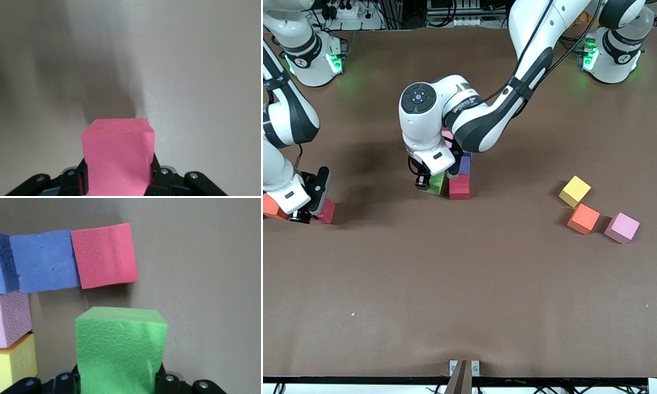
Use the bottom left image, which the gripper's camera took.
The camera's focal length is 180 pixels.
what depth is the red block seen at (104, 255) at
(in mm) 187
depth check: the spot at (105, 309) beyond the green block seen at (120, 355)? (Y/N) Y
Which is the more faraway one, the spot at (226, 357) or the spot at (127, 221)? spot at (226, 357)
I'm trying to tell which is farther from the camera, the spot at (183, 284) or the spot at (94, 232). spot at (183, 284)
